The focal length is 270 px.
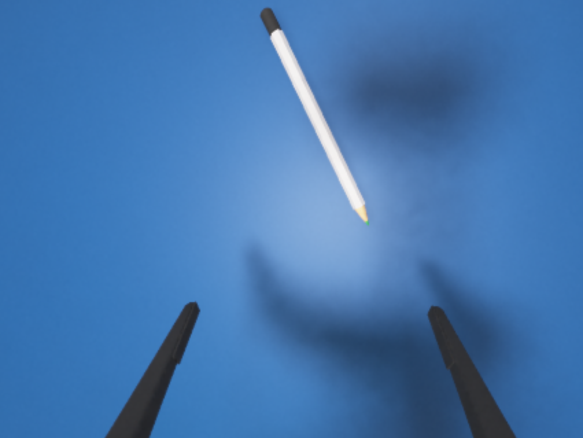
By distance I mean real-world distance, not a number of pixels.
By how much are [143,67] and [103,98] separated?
3.4 centimetres

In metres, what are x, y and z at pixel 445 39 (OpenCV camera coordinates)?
(0.075, -0.087, 0.124)

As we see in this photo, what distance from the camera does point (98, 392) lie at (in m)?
0.228

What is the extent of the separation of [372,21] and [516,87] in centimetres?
7.7

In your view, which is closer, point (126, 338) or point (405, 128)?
point (405, 128)

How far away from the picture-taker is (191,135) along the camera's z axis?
0.548 ft

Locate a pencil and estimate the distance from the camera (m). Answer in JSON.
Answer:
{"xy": [313, 111], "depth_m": 0.140}

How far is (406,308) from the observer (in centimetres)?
15.2

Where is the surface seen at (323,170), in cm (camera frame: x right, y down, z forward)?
(1.9, -2.7, 15.0)

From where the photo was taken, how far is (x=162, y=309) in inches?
7.75

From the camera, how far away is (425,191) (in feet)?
0.453

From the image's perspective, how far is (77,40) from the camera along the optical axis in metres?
0.175

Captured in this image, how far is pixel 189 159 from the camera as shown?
0.558 ft

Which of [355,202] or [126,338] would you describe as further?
[126,338]

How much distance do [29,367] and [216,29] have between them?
303 millimetres

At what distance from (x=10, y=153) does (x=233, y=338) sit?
0.669 feet

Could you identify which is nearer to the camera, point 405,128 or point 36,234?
point 405,128

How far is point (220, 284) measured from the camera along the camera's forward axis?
0.595 feet
